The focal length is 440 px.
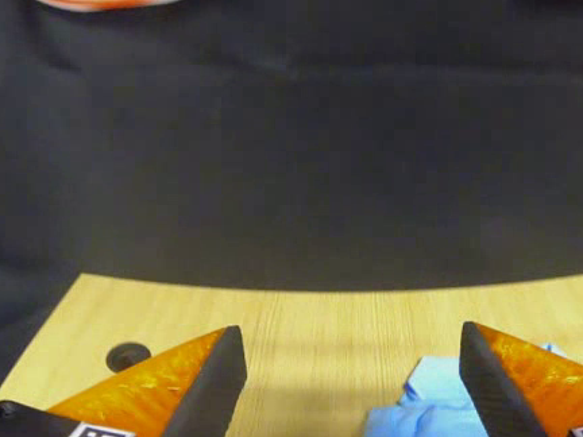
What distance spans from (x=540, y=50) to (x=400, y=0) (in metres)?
0.112

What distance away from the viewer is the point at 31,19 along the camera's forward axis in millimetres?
300

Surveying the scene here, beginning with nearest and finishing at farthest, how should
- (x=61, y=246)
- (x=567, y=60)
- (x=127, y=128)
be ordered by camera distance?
(x=567, y=60)
(x=127, y=128)
(x=61, y=246)

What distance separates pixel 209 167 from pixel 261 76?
11.0 cm

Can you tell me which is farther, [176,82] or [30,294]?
[30,294]

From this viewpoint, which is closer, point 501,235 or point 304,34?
point 304,34

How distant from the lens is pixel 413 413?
357mm

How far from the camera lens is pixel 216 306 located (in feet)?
1.731

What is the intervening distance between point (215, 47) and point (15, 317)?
50.4cm

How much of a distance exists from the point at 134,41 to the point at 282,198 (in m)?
0.199

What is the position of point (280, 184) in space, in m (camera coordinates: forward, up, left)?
(0.374, 0.033, 0.010)

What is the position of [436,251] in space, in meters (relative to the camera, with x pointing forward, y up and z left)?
(0.413, -0.041, -0.143)

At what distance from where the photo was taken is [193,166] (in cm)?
37.5

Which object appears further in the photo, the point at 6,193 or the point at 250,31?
the point at 6,193

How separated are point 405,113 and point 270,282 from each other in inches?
10.78

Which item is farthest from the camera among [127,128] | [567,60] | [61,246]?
[61,246]

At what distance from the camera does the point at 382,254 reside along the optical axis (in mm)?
426

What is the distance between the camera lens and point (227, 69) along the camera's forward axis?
11.97 inches

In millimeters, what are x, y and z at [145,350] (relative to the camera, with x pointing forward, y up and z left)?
(486, -186, 179)

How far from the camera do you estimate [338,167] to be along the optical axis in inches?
13.79

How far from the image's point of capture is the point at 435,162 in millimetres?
330

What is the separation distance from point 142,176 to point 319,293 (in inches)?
10.11

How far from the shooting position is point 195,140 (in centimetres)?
35.5
